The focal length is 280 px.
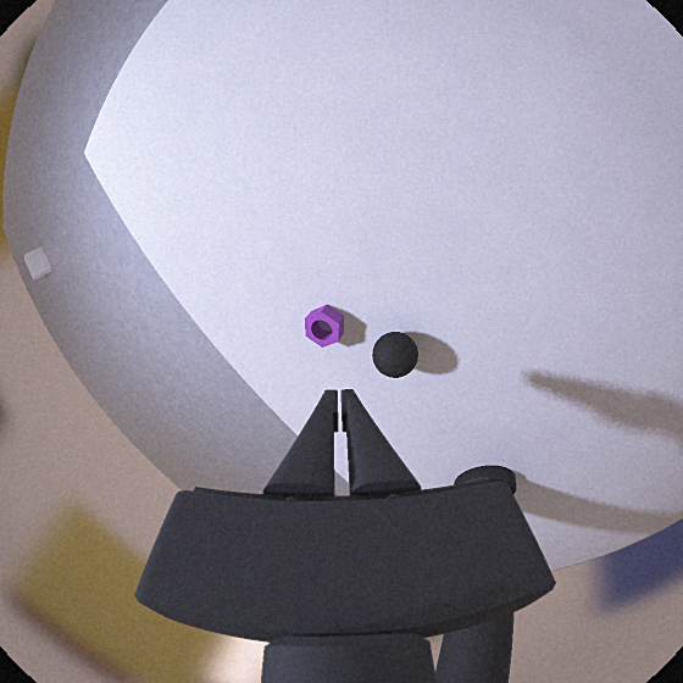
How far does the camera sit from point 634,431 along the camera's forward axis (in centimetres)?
21.4

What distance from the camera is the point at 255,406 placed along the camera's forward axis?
163.5 centimetres

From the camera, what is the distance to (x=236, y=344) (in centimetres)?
32.1

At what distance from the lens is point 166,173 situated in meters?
0.228

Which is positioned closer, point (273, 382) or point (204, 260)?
point (204, 260)

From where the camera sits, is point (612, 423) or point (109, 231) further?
point (109, 231)

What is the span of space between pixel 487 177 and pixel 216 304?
291 millimetres

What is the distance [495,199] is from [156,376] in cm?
233.4

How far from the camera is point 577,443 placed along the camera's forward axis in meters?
0.251

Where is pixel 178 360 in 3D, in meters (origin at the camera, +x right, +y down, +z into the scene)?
(-1.070, 0.124, 1.660)

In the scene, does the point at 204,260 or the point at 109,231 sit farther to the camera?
the point at 109,231

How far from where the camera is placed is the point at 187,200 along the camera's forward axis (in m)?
0.240

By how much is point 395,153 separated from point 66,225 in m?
2.713

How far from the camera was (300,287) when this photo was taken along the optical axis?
0.843 feet

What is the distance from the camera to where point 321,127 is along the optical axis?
6.97 inches

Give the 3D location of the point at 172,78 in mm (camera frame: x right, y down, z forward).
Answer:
(-175, -273, 166)

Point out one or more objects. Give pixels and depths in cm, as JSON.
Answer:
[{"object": "ball", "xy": [395, 354], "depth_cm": 22.2}, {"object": "nut", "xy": [321, 333], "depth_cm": 26.8}]

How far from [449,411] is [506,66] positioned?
32.2 centimetres
